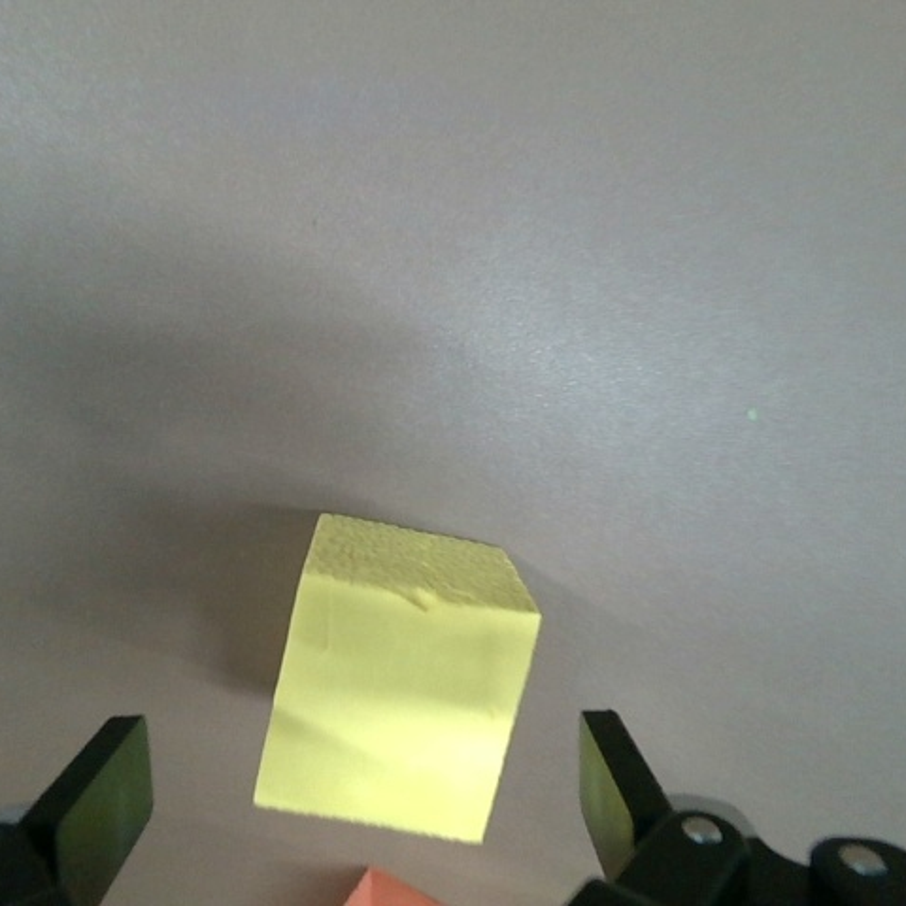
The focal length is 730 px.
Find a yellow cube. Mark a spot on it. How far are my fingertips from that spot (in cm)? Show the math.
Where the fingertips would meet: pixel (365, 721), depth ~ 16.4 cm
Yellow cube: pixel (416, 623), depth ~ 17.3 cm
Forward = object depth - fingertip depth = 17.3 - 16.4 = 0.9 cm
Right of the fingertips ~ 1.1 cm
Down from the fingertips ~ -2.0 cm
Straight-line distance = sqrt(forward**2 + right**2 + down**2) = sqrt(0.9**2 + 1.1**2 + (-2.0)**2) = 2.5 cm
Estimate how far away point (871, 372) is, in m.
0.224
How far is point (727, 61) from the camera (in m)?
0.208
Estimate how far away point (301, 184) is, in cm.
21.0
